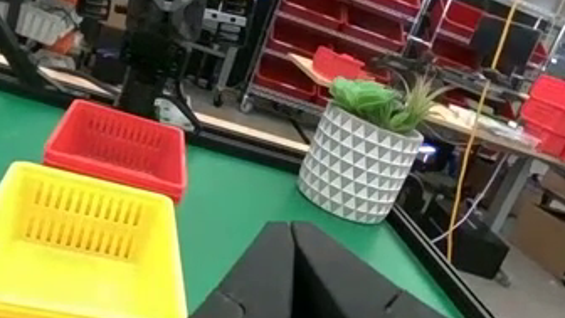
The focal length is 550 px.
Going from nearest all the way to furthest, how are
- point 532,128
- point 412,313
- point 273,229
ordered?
point 412,313 < point 273,229 < point 532,128

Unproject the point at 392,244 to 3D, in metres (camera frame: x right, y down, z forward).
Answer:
(0.127, 0.100, 0.652)

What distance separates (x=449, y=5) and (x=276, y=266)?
4305mm

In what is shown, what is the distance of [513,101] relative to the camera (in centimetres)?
326.5

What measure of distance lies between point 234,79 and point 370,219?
3485 millimetres

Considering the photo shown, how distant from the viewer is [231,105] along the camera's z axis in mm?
3811

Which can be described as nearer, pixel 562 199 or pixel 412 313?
pixel 412 313

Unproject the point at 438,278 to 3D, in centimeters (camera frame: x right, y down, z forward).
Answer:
(16.4, 12.7, 59.9)

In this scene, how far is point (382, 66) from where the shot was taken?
124.94 inches

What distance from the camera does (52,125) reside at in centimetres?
60.7

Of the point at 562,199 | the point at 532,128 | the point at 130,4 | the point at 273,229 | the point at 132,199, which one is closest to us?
the point at 273,229

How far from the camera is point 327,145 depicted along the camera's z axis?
2.202ft

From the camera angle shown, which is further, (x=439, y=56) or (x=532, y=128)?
(x=439, y=56)

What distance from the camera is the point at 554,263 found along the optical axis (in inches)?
131.72

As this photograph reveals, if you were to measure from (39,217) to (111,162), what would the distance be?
17.3 centimetres

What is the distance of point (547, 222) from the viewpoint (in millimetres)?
3403

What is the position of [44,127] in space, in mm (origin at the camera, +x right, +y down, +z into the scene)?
(-268, -36, 593)

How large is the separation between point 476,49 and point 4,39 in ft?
11.538

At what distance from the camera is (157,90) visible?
695 mm

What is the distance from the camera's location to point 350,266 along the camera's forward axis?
8.4 centimetres

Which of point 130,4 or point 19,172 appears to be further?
point 130,4

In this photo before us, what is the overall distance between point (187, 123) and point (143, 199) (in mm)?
382

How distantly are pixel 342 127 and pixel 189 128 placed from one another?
0.688 feet
